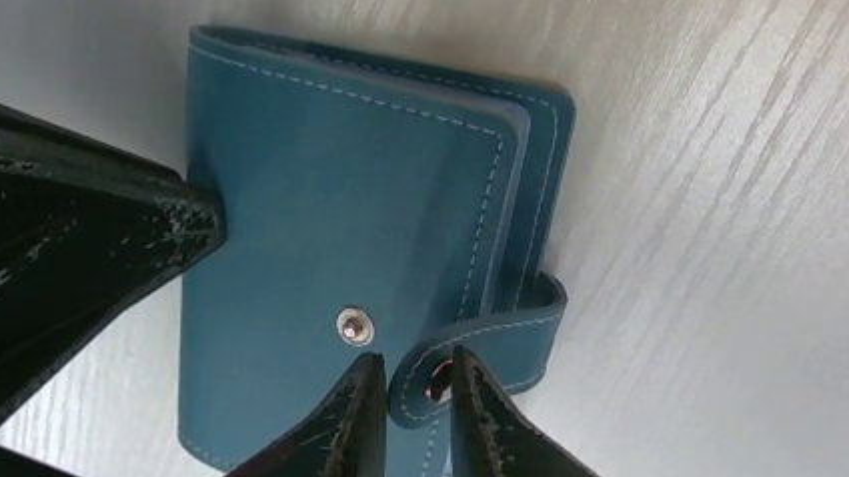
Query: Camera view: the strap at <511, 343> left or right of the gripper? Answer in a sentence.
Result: The strap at <511, 343> lies to the gripper's right.
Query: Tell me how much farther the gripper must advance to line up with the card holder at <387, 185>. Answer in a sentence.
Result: The gripper's remaining advance to be level with the card holder at <387, 185> is 3.0 cm.
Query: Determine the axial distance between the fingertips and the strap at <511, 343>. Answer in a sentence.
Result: To be level with the strap at <511, 343>, the gripper must still advance 1.3 cm.
